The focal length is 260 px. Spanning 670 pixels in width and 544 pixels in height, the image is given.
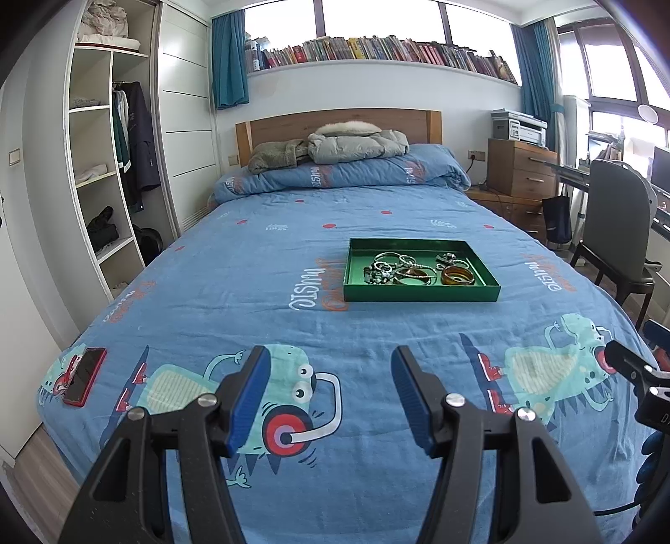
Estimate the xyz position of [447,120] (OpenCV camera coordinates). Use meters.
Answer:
(0.910, -1.268, 1.574)

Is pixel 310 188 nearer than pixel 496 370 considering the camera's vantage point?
No

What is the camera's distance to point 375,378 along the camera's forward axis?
0.317 metres

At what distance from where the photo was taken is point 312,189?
4.601ft

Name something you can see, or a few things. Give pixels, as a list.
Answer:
- amber bangle [458,276]

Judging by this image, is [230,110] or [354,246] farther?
[230,110]

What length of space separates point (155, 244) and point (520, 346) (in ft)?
5.847

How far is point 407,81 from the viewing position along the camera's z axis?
1452 millimetres

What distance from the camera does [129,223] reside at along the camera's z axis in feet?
3.345

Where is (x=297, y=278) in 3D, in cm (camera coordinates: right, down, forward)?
(-7.3, -0.6, 53.9)

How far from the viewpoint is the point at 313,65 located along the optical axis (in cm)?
142.7

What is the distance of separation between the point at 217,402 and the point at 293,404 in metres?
0.251

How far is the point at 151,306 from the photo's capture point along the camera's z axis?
0.505 metres

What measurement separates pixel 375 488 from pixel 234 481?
0.505 ft

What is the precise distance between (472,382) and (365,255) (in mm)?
388

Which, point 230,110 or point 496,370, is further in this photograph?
point 230,110

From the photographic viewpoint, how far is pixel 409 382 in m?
0.089

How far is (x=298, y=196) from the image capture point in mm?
1285
